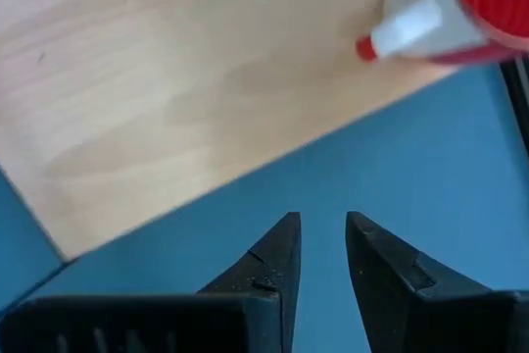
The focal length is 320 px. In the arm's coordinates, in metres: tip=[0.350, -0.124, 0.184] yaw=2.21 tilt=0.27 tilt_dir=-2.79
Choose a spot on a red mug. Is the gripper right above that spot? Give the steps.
Red mug: pixel (522, 18)
Where the gripper would land: (295, 176)
Offset right in the image ≈ 0.106 m
Offset up in the image ≈ 0.093 m
Image right, in the arm's axes = (cos(yaw), sin(yaw)) = (cos(2.21), sin(2.21)) = (-0.597, 0.803)
Image up, in the arm's axes = (-sin(yaw), cos(yaw)) = (-0.803, -0.597)
Move = offset right × image right + offset up × image up = 0.106 × (-0.597, 0.803) + 0.093 × (-0.803, -0.597) = (-0.138, 0.030) m
New position = tip + move = (0.350, -0.124) + (-0.138, 0.030) = (0.212, -0.094) m
Distance to move = √((-0.138)² + 0.030²) = 0.141 m
Lined up (within 0.02 m)? 0.141 ≥ 0.02, so no
